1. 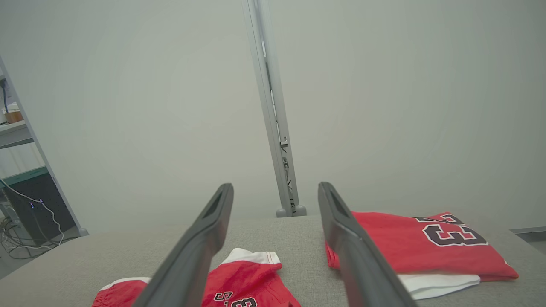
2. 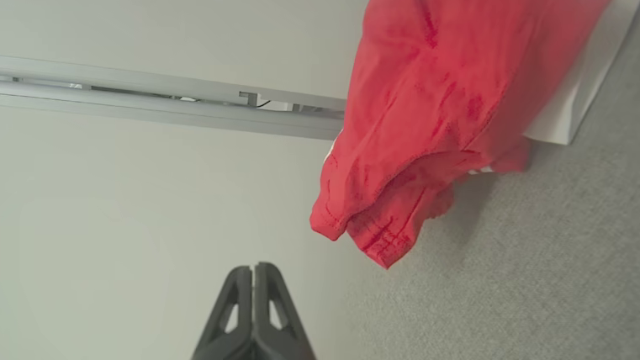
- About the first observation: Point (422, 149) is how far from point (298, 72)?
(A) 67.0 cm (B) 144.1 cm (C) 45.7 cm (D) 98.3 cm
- (C) 45.7 cm
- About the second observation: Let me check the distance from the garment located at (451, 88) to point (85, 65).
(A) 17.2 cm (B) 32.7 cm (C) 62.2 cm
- (C) 62.2 cm
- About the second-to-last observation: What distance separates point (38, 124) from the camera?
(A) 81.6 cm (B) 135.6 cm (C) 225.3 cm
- (A) 81.6 cm
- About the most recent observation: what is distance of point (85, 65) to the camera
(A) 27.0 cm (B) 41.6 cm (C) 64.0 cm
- (C) 64.0 cm
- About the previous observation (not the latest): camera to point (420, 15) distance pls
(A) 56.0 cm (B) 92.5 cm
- (A) 56.0 cm
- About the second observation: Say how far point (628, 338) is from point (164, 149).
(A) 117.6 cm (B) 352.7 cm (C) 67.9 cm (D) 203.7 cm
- (C) 67.9 cm
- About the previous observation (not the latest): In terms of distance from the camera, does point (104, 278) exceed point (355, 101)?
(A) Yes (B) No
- (B) No
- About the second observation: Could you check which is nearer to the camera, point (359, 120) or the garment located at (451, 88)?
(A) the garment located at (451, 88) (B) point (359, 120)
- (A) the garment located at (451, 88)
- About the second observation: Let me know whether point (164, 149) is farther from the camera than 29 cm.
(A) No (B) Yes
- (B) Yes
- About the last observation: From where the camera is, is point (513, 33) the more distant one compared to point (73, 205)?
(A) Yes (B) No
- (B) No
